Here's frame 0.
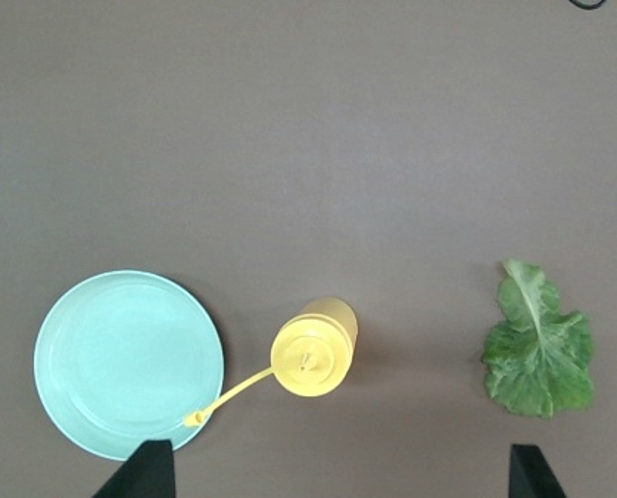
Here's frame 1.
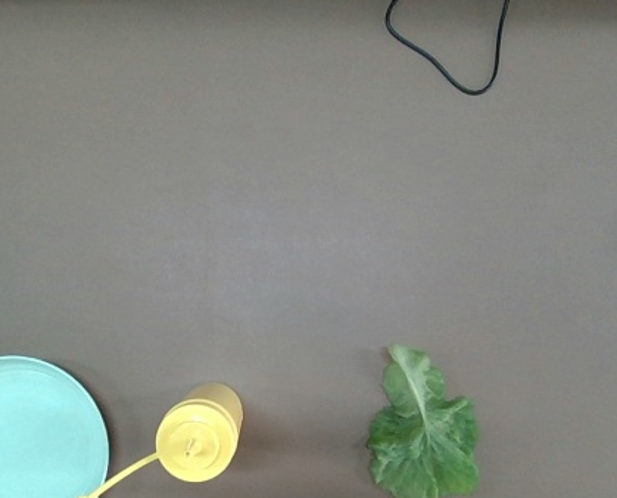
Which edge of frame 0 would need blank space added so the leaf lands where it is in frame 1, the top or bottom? Top.
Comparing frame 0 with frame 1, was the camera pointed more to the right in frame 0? No.
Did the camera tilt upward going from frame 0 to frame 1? Yes.
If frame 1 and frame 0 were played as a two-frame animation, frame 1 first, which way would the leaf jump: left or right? Right.
